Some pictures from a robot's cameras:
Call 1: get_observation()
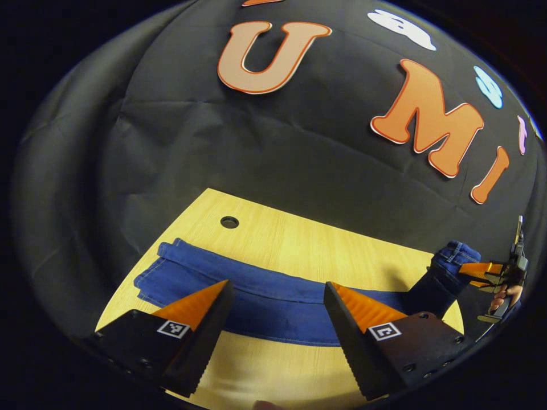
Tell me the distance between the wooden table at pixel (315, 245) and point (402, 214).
0.346m.
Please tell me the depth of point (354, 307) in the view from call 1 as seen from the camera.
0.095m.
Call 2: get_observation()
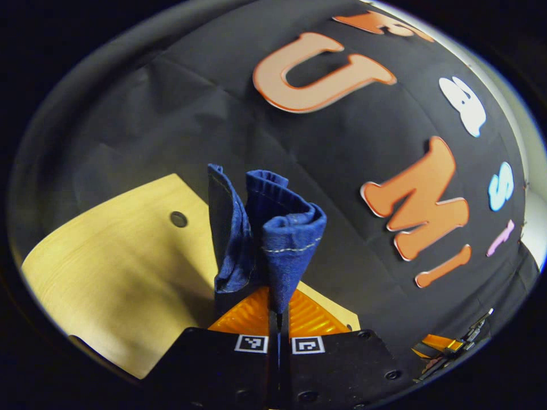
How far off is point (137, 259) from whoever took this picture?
0.284m.
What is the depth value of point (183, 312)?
0.273m.
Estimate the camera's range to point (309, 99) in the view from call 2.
0.351m.
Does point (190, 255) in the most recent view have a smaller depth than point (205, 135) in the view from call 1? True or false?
True.
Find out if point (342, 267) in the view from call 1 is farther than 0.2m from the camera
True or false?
True.
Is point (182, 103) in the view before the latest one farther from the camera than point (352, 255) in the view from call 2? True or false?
False.
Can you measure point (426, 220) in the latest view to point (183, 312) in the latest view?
0.678m.
